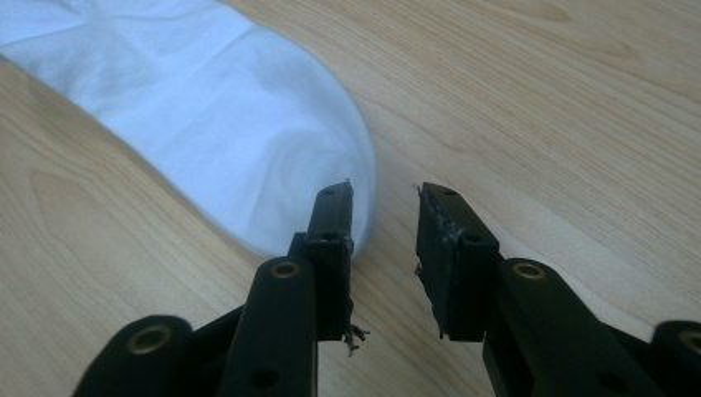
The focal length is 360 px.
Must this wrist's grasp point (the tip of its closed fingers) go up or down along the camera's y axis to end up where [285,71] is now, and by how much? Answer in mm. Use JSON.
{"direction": "up", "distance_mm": 60}

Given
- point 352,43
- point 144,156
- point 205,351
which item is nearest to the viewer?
point 205,351

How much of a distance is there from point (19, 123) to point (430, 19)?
209mm

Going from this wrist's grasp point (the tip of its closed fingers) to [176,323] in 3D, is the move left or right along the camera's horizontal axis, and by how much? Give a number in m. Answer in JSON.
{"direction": "left", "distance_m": 0.038}

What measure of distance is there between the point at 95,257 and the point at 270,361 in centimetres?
14.0

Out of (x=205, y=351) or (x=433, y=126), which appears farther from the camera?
(x=433, y=126)

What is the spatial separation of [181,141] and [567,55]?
0.19m

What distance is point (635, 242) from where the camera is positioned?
147mm

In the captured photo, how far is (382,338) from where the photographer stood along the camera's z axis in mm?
139

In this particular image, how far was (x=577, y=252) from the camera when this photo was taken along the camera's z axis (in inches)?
5.77

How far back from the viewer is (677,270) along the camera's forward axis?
143 mm

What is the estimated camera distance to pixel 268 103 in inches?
6.02

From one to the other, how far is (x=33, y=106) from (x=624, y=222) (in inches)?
10.88

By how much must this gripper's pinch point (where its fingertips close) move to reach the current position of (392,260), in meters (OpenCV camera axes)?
(0.009, 0.019, 0.035)

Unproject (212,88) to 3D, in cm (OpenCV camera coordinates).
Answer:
(-6.2, -5.0, 16.2)

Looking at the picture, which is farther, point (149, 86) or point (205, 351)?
point (149, 86)

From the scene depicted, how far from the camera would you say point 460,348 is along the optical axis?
137 millimetres

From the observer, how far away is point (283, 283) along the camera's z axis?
0.07m

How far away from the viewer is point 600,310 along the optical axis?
140 millimetres

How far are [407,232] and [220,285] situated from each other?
3.15 inches

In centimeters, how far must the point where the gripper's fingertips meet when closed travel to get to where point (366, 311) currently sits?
4.8

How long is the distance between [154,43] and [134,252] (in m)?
0.10

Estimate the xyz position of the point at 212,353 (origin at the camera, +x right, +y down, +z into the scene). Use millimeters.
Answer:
(-24, 27, 63)

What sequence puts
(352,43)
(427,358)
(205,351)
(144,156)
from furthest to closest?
(352,43), (144,156), (427,358), (205,351)

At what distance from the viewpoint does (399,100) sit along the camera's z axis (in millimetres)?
170

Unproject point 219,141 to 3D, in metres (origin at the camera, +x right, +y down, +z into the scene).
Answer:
(-0.056, -0.024, 0.154)

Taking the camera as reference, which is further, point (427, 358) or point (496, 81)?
point (496, 81)
